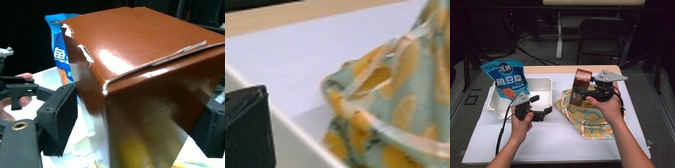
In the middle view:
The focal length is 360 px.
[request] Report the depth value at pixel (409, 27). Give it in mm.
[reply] Roughly 503 millimetres.
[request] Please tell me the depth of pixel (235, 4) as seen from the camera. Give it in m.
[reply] That's 1.038 metres.
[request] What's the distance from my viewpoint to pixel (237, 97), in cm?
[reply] I'd estimate 9.2 centimetres.
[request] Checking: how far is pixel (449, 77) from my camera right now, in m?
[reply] I'd estimate 0.236 metres.
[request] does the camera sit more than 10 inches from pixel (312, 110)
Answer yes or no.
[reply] yes
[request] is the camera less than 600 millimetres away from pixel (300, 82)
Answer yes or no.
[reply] yes
